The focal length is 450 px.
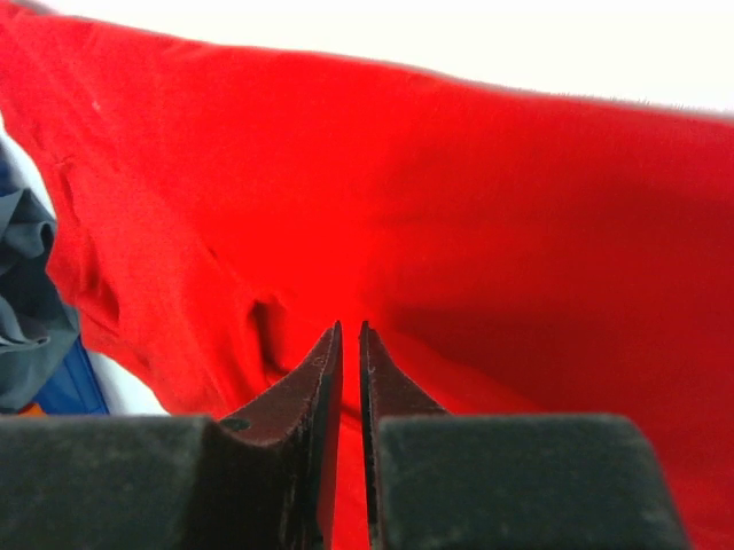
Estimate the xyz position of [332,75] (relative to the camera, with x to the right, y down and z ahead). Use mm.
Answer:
(-11, -60, 132)

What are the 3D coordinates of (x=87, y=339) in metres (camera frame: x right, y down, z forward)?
(-0.231, 0.051, 0.364)

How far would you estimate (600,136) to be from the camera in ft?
0.31

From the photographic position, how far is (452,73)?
0.11 m

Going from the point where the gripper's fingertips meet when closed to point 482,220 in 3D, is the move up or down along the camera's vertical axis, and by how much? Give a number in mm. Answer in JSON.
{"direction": "up", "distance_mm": 35}

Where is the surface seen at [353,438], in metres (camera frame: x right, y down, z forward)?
(-0.007, 0.071, 0.197)

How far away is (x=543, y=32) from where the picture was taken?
0.322 ft

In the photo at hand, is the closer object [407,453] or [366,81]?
[407,453]

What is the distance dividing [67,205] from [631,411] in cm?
35.1

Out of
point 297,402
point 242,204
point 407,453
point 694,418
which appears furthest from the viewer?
point 242,204

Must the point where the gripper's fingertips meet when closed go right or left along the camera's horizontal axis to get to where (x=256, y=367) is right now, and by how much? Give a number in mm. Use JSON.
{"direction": "left", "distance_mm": 49}

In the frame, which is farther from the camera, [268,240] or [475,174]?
[268,240]

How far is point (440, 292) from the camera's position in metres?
0.14

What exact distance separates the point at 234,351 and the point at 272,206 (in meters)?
0.09

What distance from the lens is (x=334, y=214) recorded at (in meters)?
0.15

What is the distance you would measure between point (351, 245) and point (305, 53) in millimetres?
62

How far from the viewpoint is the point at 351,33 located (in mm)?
128

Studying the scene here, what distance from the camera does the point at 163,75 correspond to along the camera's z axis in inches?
6.95

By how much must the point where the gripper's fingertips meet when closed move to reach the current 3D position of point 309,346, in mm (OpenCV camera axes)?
(-21, 11, 48)

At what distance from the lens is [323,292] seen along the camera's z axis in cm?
17.4

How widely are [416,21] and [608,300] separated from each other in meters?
0.09

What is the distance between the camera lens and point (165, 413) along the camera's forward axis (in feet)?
1.26

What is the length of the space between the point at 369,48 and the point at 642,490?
0.413 feet

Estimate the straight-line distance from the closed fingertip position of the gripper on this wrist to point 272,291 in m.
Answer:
0.05

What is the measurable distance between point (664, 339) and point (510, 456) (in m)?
0.09

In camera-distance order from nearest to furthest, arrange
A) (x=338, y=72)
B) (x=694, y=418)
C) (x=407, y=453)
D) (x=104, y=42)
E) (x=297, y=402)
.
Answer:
(x=407, y=453), (x=297, y=402), (x=694, y=418), (x=338, y=72), (x=104, y=42)

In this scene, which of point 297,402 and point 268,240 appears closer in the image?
point 297,402
